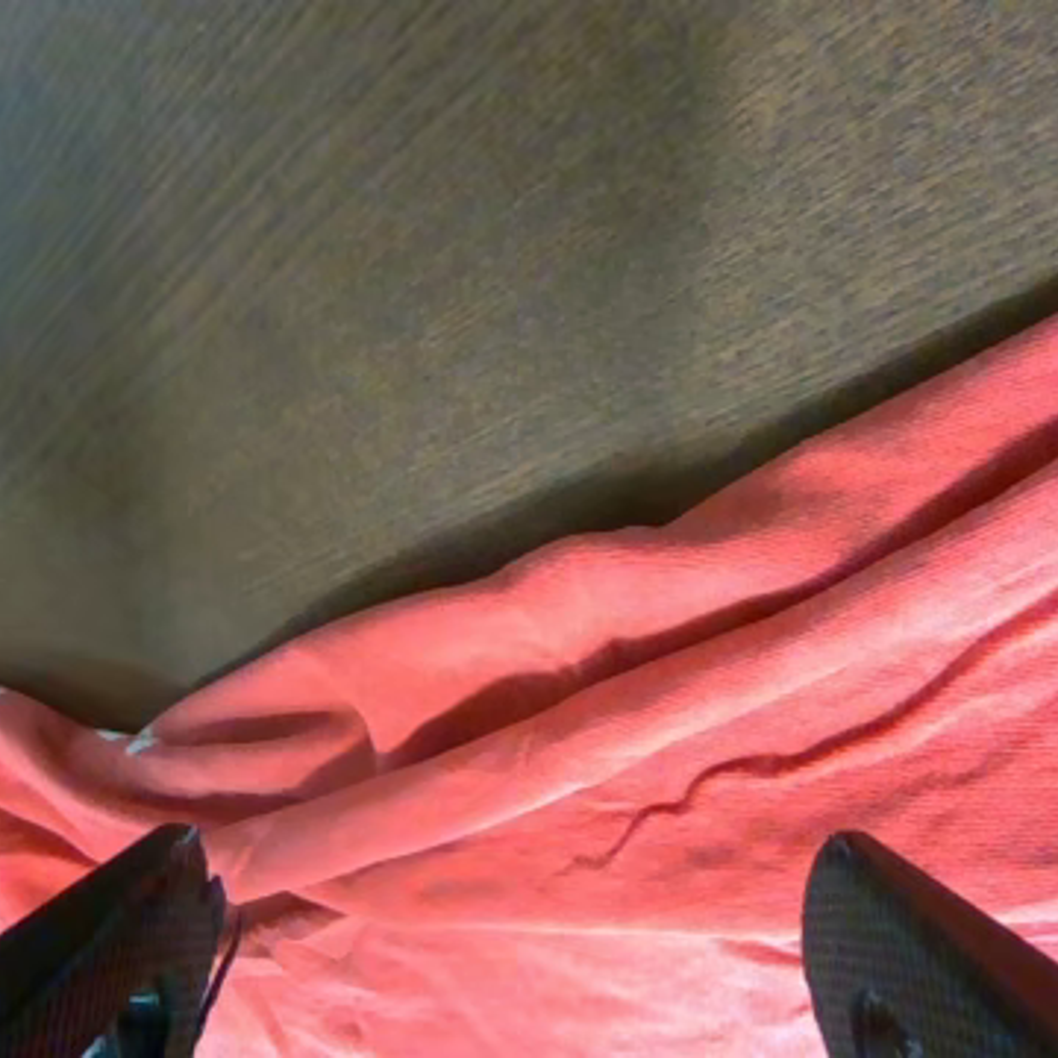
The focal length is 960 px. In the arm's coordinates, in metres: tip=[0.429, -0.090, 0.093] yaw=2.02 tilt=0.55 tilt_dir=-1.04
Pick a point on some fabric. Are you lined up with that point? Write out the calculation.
Fabric: pixel (1041, 636)
Going straight down, the gripper lands at: (781, 534)
Offset right in the picture ~ 0.042 m
Offset up in the picture ~ -0.009 m
Picture right, in the arm's axes = (cos(yaw), sin(yaw)) = (cos(2.02), sin(2.02)) = (-0.434, 0.901)
Picture up, in the arm's axes = (-sin(yaw), cos(yaw)) = (-0.901, -0.434)
Move = offset right * picture right + offset up * picture up = 0.042 * (-0.434, 0.901) + (-0.009) * (-0.901, -0.434) = (-0.010, 0.042) m
Target = tip + move = (0.429, -0.090) + (-0.010, 0.042) = (0.419, -0.048) m
Distance to move = sqrt((-0.010)**2 + 0.042**2) = 0.043 m
Lined up (within 0.02 m)? 0.043 >= 0.02, so no
